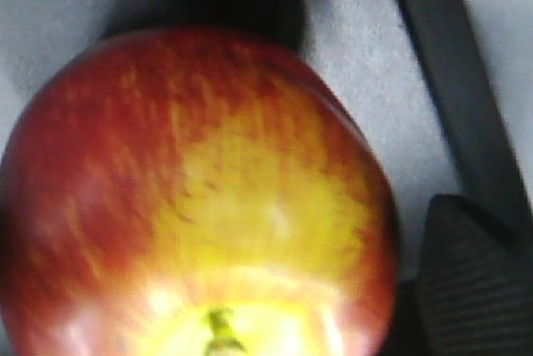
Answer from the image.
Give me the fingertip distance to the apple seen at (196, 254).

I'd put it at 1.9 centimeters.

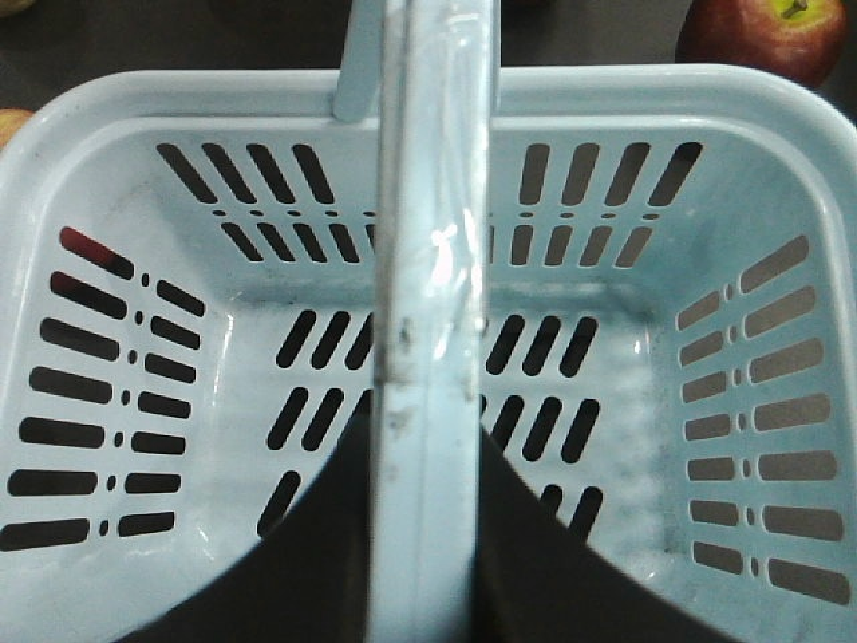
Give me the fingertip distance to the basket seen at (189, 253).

I'd put it at 21.5 centimeters.

